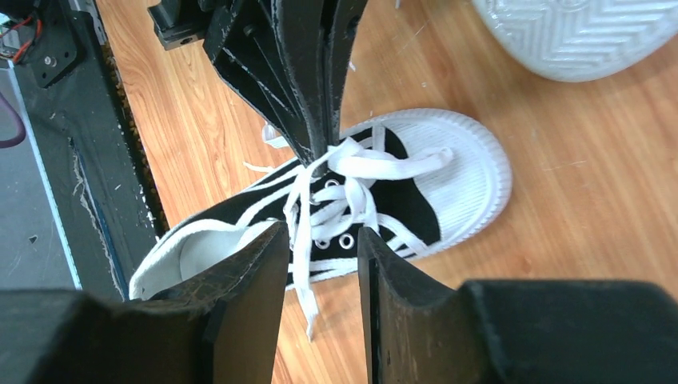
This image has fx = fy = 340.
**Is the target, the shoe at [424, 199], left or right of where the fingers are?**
right

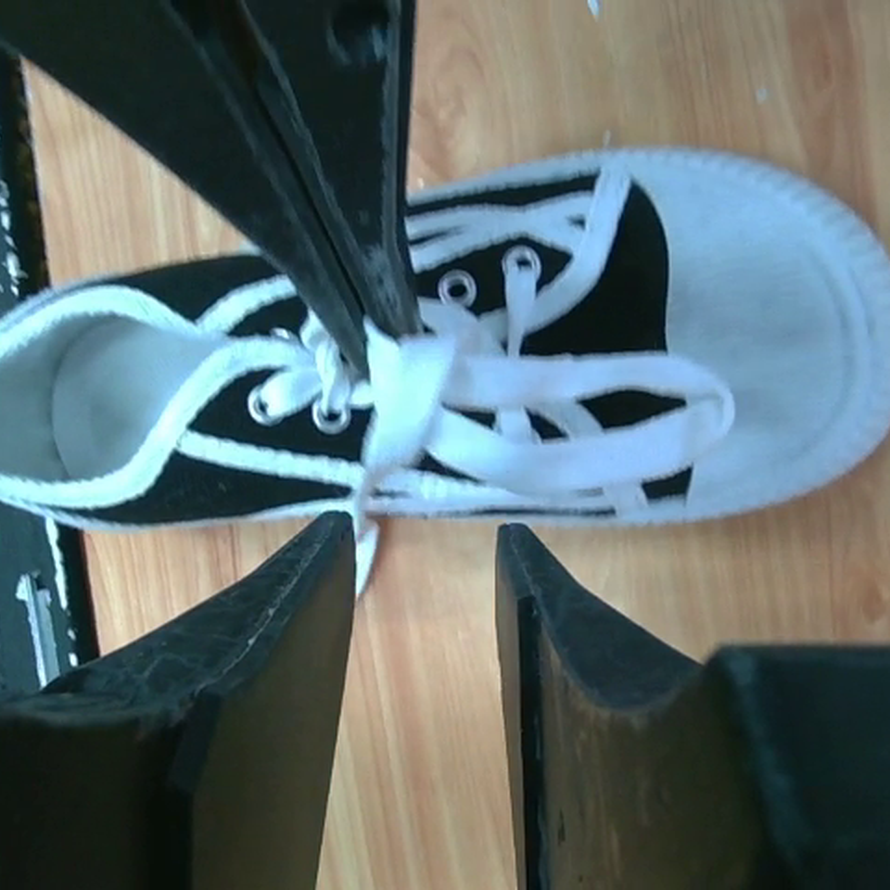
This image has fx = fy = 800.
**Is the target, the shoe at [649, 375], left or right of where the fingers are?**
right

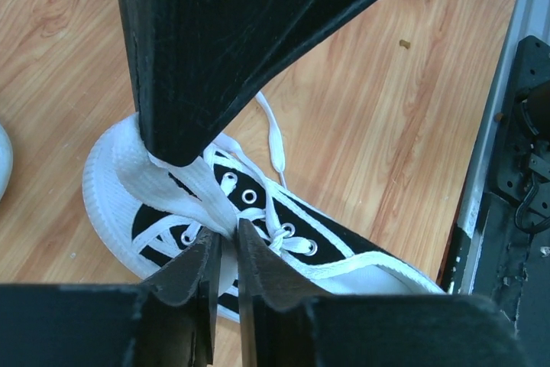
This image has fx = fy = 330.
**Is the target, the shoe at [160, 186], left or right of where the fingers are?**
left

